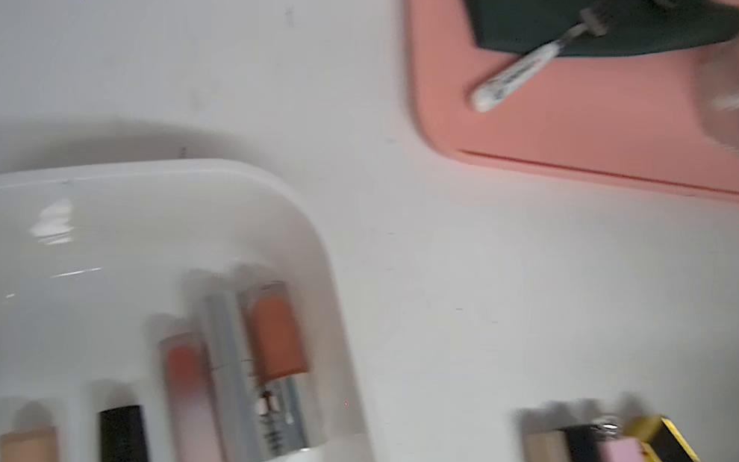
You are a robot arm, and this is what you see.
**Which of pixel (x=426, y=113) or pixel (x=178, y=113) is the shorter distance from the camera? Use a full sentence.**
Comparing pixel (x=426, y=113) with pixel (x=178, y=113), the nearer to the camera is pixel (x=178, y=113).

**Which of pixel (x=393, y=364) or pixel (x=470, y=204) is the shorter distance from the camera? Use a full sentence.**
Comparing pixel (x=393, y=364) with pixel (x=470, y=204), the nearer to the camera is pixel (x=393, y=364).

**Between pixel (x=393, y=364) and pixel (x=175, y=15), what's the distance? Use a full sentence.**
Pixel (x=393, y=364) and pixel (x=175, y=15) are 23 centimetres apart.

